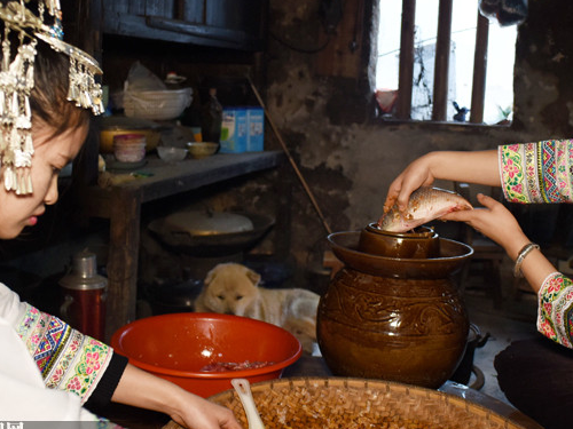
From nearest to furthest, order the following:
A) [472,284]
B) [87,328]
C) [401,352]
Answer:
[401,352], [87,328], [472,284]

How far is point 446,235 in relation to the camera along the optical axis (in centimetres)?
536

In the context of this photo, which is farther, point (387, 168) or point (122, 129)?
point (387, 168)

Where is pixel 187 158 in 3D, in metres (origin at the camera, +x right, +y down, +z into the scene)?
(-0.61, -0.34, 4.90)

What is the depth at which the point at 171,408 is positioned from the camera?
5.11ft

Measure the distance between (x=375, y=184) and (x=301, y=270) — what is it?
2.89 ft

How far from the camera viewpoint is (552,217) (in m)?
5.21

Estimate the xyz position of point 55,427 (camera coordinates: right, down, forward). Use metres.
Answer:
(-0.31, 0.29, 1.08)

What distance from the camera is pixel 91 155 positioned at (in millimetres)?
3575

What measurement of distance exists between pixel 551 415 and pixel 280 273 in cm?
278

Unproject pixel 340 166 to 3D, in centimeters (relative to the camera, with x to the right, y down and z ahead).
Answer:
(41, -36, 581)

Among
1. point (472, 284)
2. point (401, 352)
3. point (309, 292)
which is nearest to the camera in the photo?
point (401, 352)

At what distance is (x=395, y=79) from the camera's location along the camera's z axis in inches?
252

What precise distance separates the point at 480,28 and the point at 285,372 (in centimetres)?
458

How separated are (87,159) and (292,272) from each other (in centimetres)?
205

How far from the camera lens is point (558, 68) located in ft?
16.5

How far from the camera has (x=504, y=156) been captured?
91.3 inches

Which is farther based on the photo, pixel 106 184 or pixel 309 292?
pixel 309 292

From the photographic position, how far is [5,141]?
121cm

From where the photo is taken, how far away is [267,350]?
2176mm

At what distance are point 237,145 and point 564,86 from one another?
7.39 feet

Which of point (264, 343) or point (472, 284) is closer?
point (264, 343)

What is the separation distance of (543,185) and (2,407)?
1.76m
